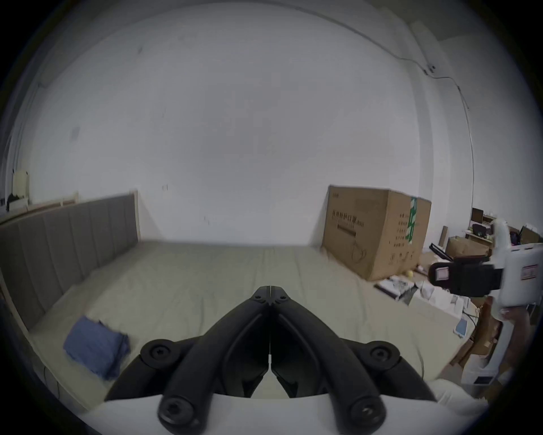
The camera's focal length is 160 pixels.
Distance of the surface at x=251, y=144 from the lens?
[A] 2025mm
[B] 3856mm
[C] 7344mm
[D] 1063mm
D
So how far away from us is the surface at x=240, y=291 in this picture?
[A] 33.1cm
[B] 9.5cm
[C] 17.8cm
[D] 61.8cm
D
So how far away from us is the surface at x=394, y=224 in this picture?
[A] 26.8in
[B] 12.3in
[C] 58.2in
A
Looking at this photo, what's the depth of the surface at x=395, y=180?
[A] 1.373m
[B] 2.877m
A
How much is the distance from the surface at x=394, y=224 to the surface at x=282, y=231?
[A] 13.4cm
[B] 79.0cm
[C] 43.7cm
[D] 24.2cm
B
